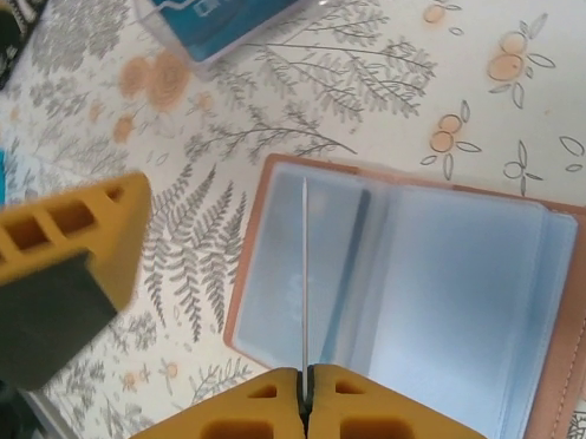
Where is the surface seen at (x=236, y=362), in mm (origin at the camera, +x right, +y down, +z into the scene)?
(-29, 75, 245)

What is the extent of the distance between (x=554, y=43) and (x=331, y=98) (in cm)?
9.9

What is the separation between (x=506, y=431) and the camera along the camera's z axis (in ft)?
0.515

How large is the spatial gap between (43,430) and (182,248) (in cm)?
19.9

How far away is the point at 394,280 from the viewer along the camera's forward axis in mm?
188

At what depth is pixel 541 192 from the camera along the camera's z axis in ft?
0.554

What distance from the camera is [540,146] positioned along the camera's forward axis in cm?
17.0

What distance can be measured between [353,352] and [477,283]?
0.060 m

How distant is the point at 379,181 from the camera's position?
20.0 centimetres

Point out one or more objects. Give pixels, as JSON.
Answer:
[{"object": "thin credit card", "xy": [305, 270]}]

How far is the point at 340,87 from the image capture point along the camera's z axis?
0.746ft

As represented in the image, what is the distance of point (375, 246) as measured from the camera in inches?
7.65

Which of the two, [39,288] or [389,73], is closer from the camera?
[39,288]

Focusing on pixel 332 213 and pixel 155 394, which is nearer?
pixel 332 213

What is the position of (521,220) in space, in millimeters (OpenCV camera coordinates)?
(79, 0, 158)

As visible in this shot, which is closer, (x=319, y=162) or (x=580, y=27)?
(x=580, y=27)

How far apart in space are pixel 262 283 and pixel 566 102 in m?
0.149

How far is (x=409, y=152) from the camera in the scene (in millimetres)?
201
